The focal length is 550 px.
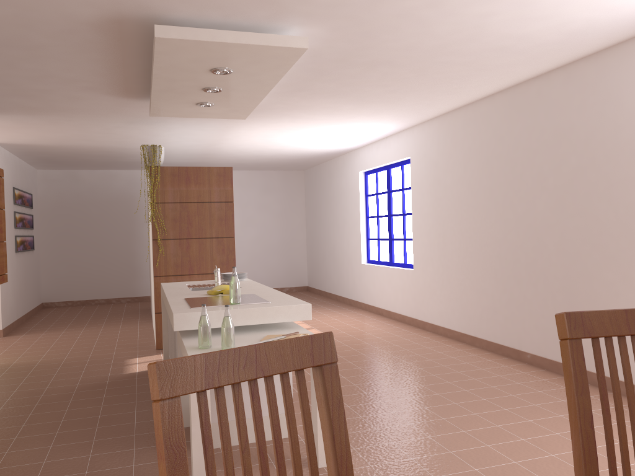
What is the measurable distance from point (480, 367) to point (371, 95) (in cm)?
266

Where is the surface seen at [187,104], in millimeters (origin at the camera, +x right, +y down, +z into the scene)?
(-1111, -1143, 4702)

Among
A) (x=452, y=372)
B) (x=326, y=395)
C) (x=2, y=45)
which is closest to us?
(x=326, y=395)

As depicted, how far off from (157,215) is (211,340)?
11.2ft

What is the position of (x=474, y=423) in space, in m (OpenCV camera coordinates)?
(0.99, 1.17, 3.47)

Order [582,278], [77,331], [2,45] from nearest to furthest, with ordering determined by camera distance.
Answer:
[2,45]
[582,278]
[77,331]

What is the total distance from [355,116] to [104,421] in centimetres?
397

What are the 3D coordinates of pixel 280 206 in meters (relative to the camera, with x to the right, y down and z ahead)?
(-0.76, -0.64, 11.25)

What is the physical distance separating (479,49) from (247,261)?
7801 millimetres

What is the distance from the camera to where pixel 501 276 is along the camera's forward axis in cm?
524

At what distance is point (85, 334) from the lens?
7.05 m

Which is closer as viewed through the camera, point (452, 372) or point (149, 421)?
point (149, 421)

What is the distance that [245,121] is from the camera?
6.20 m

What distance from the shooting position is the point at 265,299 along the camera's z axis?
11.9 feet

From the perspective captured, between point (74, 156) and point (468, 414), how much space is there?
7.16 m

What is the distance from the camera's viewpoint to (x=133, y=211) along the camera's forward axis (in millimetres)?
10392

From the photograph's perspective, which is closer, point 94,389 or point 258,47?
point 258,47

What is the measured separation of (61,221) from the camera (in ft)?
32.8

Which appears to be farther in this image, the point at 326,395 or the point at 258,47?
the point at 258,47

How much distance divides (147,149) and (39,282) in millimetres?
5239

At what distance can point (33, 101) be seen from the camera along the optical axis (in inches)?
196

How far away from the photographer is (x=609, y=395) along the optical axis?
3.95 m

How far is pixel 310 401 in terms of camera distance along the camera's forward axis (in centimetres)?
402
